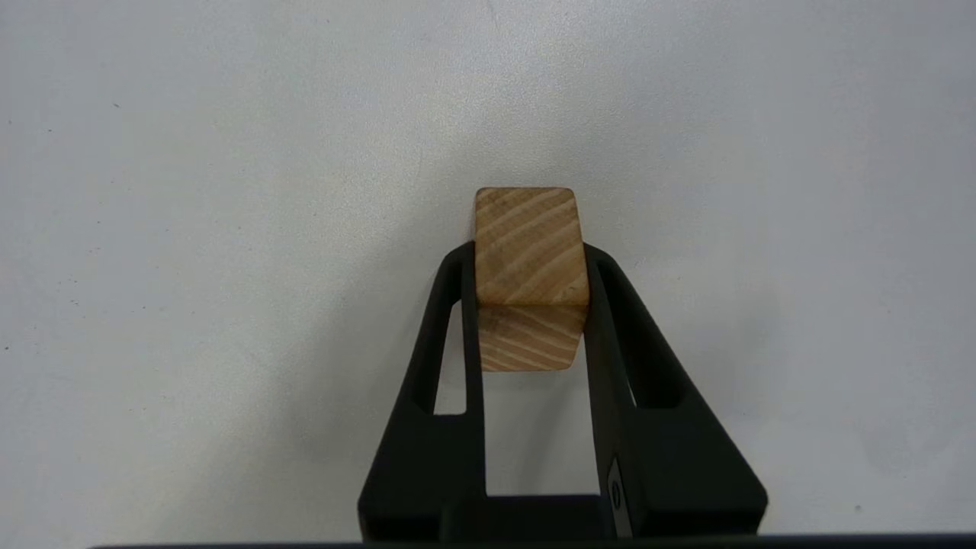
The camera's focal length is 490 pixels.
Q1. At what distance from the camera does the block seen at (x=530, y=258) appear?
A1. Estimated at 4.1 in.

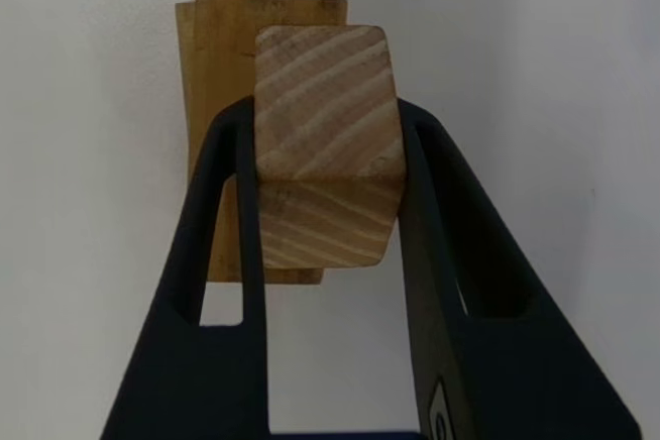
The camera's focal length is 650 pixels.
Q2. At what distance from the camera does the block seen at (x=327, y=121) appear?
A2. Estimated at 4.4 in.

